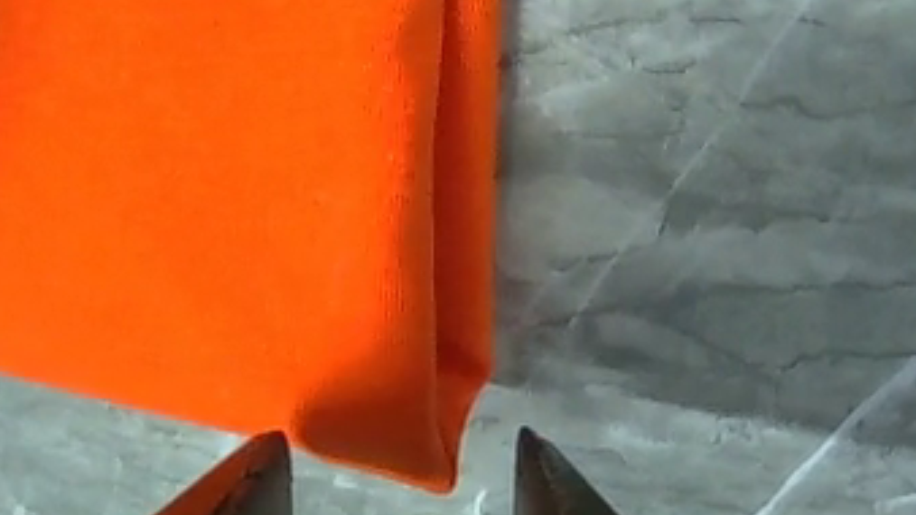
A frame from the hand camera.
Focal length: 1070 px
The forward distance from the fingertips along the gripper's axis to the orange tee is forty-three millimetres.
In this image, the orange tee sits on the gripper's left.
